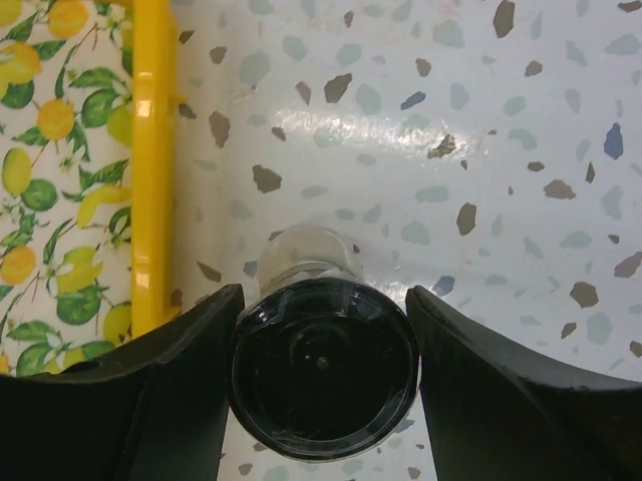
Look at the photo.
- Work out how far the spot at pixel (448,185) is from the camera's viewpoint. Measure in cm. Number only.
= 24.6
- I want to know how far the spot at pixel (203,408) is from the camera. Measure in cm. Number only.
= 10.3
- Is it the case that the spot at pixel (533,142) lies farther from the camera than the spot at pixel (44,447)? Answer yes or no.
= Yes
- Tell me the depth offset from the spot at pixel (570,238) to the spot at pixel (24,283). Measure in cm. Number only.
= -5.6
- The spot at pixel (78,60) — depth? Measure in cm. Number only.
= 20.3
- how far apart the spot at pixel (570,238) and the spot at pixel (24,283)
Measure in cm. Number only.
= 31.9
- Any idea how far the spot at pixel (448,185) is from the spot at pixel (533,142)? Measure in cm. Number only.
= 5.8
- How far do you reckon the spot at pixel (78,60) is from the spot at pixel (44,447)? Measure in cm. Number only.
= 21.5
